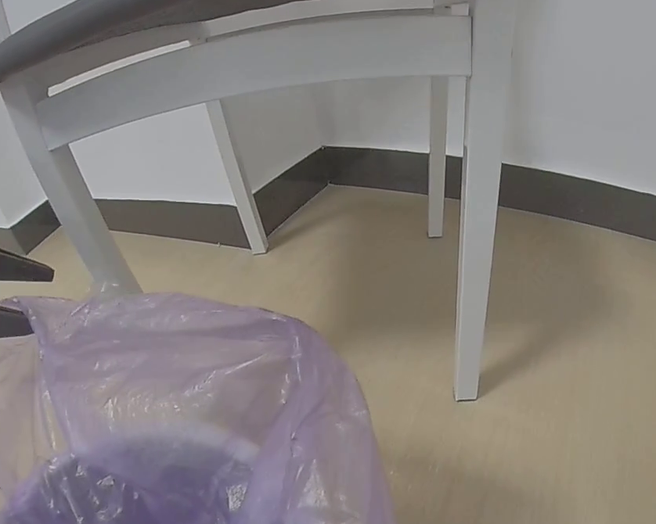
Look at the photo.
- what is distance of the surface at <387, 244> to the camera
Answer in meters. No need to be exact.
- Roughly 0.75 m from the viewpoint.
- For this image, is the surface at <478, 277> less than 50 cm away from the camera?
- yes
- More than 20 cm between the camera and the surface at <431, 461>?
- yes
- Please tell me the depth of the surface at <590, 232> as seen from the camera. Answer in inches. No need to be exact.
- I'd say 27 in.
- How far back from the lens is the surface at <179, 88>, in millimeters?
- Somewhere near 284 mm.
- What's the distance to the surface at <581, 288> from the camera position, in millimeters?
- Looks like 563 mm.
